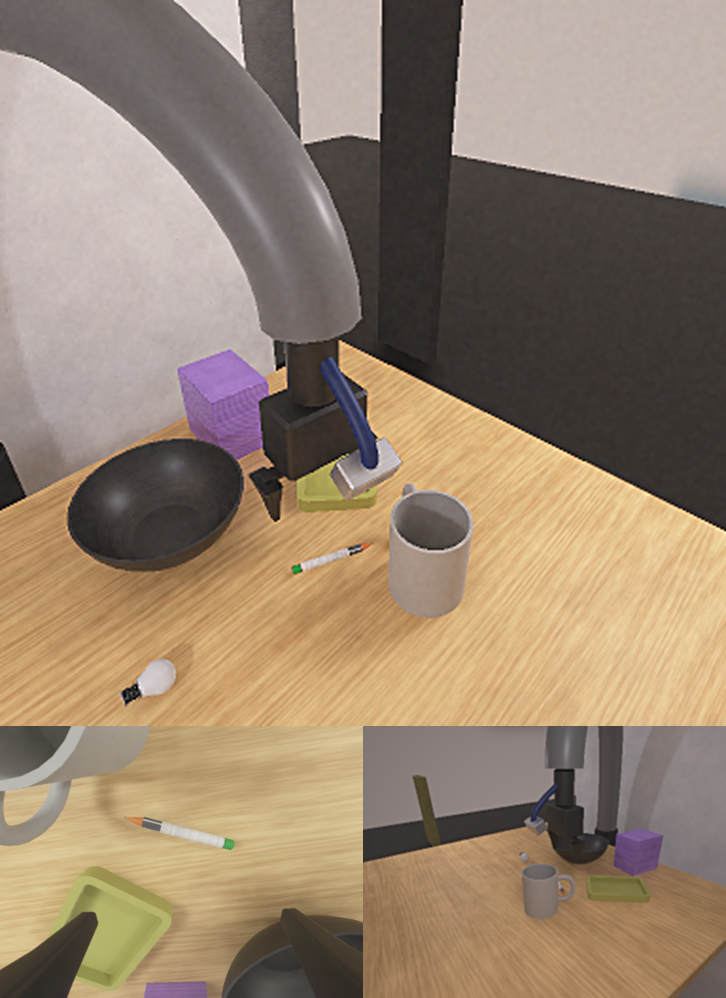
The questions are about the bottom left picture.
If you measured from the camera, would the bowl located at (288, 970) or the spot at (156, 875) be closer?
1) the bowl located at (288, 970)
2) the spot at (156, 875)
2
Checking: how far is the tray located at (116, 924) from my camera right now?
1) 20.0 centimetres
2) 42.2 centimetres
1
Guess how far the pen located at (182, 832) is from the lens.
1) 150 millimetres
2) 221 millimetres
1
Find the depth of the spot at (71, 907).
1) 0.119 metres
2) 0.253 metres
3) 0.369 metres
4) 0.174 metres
4
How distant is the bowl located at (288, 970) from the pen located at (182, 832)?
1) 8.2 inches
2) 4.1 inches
1
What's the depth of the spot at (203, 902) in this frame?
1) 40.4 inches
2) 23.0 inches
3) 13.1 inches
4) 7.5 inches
4
